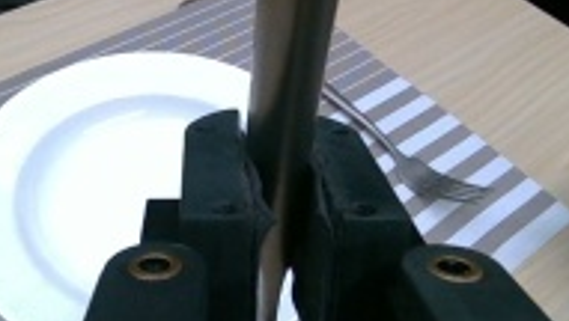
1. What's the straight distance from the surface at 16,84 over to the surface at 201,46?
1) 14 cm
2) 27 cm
1
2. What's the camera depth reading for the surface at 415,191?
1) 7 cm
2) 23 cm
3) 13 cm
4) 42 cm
4
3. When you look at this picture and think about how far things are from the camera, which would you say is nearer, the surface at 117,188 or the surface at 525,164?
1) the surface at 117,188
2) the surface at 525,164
1
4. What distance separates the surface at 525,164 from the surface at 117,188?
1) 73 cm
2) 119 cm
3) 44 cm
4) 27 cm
4
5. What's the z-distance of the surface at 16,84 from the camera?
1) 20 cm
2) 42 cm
2
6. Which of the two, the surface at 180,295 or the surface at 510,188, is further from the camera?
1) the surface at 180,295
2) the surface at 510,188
2
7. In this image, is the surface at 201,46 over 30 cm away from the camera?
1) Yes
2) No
1
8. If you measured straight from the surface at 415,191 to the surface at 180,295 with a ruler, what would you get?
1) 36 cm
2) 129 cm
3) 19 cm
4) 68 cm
1
